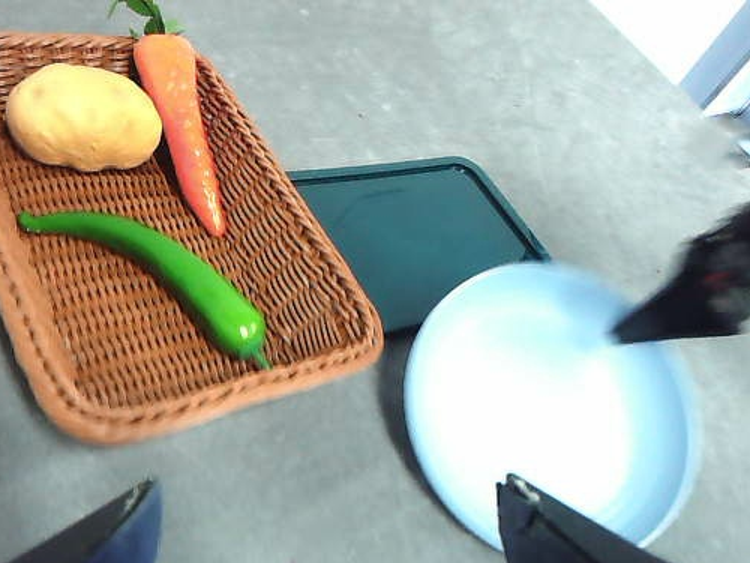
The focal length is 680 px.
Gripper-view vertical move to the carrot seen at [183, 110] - up
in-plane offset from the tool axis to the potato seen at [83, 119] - left by 15 cm / up by 6 cm
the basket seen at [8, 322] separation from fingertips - 24 cm
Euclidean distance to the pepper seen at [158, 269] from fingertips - 31 cm
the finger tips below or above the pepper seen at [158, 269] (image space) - below
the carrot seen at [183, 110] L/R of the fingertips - left
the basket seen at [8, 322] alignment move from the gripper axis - left by 15 cm / down by 2 cm
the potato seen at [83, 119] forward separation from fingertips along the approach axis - 33 cm
